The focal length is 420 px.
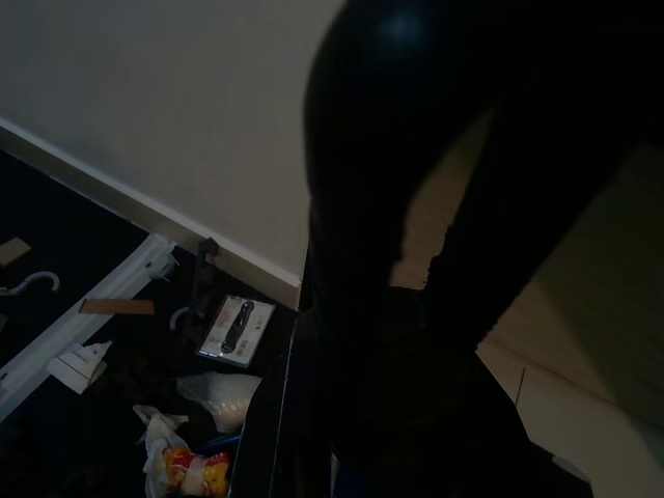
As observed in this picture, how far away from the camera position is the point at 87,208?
855 mm

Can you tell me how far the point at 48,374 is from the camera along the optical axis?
25.80 inches

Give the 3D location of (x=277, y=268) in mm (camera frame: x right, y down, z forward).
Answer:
(-92, 38, 734)

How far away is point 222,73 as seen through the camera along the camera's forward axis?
19.40 inches

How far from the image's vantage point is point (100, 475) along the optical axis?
58.6 centimetres

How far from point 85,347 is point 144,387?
0.141 metres

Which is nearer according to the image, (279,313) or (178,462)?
(178,462)

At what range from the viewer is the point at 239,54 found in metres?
0.463

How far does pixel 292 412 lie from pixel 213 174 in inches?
24.16

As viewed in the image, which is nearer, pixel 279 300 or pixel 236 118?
pixel 236 118

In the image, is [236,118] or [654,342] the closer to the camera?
[236,118]

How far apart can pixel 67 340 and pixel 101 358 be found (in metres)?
0.070

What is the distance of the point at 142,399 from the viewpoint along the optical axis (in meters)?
0.634

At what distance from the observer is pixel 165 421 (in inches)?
25.02

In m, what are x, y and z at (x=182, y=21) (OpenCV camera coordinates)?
(-0.166, -0.253, 0.469)

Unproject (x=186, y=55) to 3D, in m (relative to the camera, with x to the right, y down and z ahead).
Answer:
(-0.172, -0.229, 0.501)

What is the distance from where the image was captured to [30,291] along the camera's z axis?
28.72 inches

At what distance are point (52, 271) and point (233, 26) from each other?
0.583 metres

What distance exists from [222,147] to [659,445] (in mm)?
937

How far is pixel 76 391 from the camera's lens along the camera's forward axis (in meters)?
0.644

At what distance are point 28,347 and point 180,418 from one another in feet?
0.910
